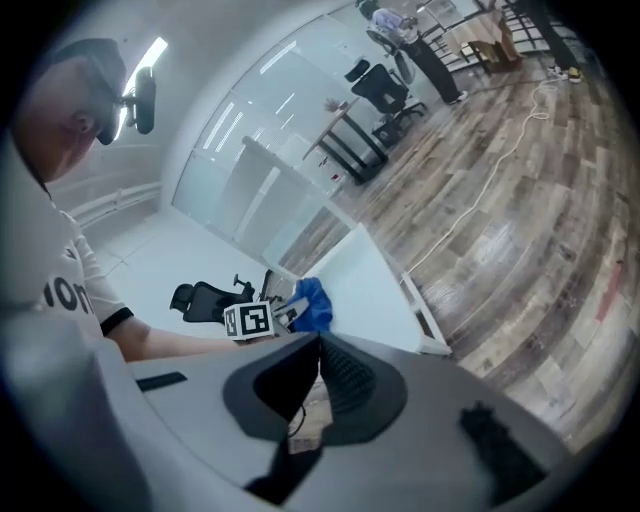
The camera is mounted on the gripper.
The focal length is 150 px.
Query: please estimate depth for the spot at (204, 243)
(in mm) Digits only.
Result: 2232
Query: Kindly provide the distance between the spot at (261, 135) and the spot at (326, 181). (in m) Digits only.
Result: 1.248
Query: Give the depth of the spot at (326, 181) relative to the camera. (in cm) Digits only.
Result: 233.0
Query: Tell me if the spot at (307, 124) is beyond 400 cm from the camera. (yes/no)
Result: no
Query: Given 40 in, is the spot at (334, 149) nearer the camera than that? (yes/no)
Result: no
